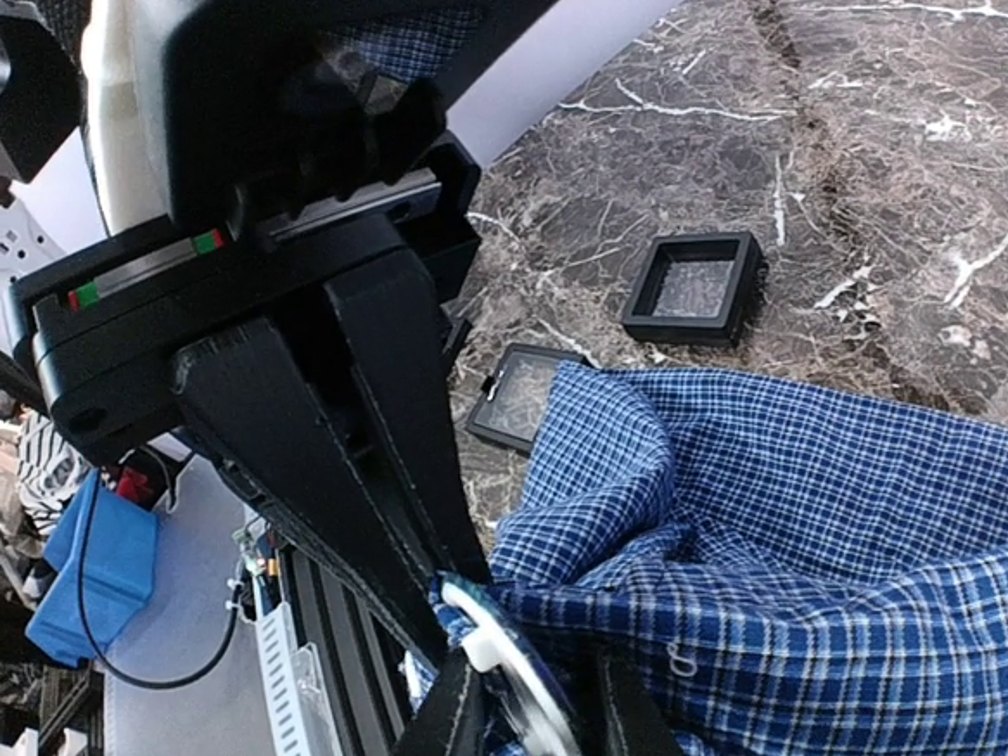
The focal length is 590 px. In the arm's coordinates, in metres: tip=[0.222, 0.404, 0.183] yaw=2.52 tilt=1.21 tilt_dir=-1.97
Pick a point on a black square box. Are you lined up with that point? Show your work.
Black square box: at (694, 298)
Going straight down, the gripper lands at: (549, 672)
Offset right in the picture ≈ 0.012 m
Offset up in the picture ≈ 0.230 m
Picture right, in the arm's axes = (cos(yaw), sin(yaw)) = (cos(2.52), sin(2.52)) = (-0.813, 0.582)
Picture up, in the arm's axes = (-sin(yaw), cos(yaw)) = (-0.582, -0.813)
Move = offset right × picture right + offset up × picture up = 0.012 × (-0.813, 0.582) + 0.230 × (-0.582, -0.813) = (-0.144, -0.180) m
Goal = tip + move = (0.222, 0.404) + (-0.144, -0.180) = (0.078, 0.224) m
Length of the move = √((-0.144)² + (-0.180)²) = 0.231 m
Lined up (within 0.02 m)? 0.231 ≥ 0.02, so no
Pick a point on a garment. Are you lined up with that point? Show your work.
Garment: at (792, 653)
Going straight down, the gripper lands at: (549, 672)
Offset right in the picture ≈ 0.039 m
Offset up in the picture ≈ 0.000 m
Picture right, in the arm's axes = (cos(yaw), sin(yaw)) = (cos(2.52), sin(2.52)) = (-0.813, 0.582)
Picture up, in the arm's axes = (-sin(yaw), cos(yaw)) = (-0.582, -0.813)
Move = offset right × picture right + offset up × picture up = 0.039 × (-0.813, 0.582) + 0.000 × (-0.582, -0.813) = (-0.032, 0.023) m
Goal = tip + move = (0.222, 0.404) + (-0.032, 0.023) = (0.190, 0.427) m
Length of the move = √((-0.032)² + 0.023²) = 0.039 m
Lined up (within 0.02 m)? 0.039 ≥ 0.02, so no
